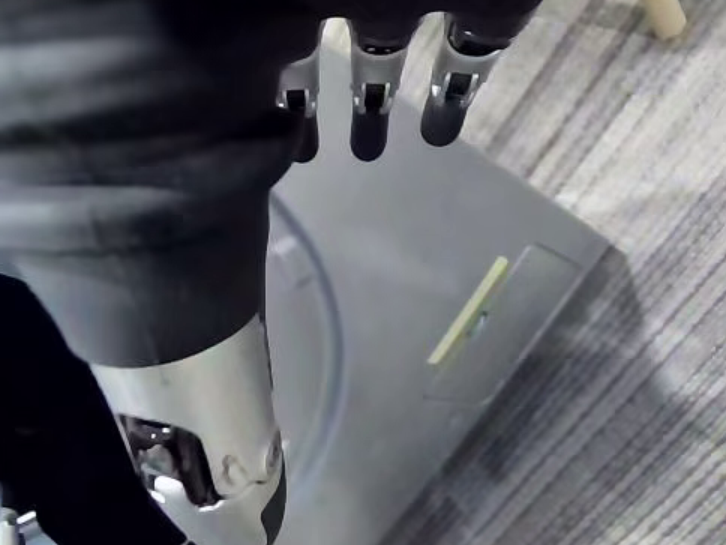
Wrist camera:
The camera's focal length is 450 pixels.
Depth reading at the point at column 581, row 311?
Close to 443 mm.
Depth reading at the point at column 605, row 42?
Close to 471 mm.
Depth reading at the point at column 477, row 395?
Close to 426 mm.
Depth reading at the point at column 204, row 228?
Close to 57 mm.
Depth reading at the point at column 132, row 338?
Close to 59 mm.
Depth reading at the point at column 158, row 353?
Close to 61 mm.
